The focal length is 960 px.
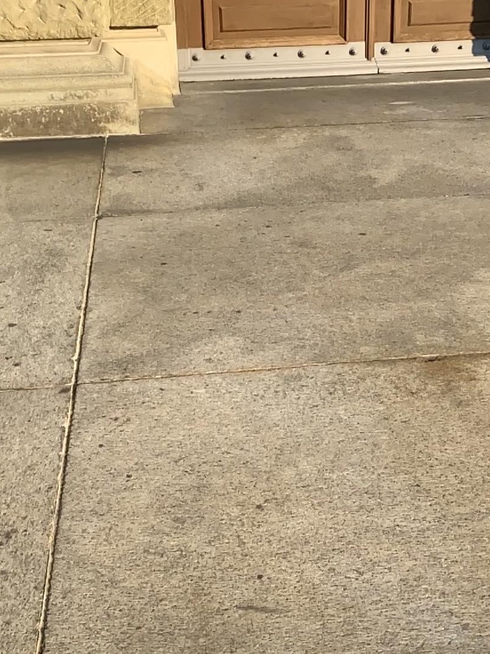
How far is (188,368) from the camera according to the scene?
100 inches

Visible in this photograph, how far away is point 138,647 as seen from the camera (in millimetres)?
1648

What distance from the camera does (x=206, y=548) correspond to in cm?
188

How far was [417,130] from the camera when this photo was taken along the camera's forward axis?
4.82 m

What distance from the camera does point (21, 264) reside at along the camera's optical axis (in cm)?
326

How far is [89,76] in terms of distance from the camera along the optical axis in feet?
15.9

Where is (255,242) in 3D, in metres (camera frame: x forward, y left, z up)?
(3.40, -0.04, 0.30)

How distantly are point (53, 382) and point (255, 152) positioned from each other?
90.7 inches

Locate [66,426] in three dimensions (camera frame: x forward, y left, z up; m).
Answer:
(2.31, 0.42, -0.24)

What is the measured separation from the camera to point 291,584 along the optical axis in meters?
1.78

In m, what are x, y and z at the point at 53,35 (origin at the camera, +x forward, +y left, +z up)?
(4.90, 1.00, 1.52)

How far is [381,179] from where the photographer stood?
160 inches

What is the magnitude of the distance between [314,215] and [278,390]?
1.37 meters

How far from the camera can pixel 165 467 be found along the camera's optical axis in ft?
7.01
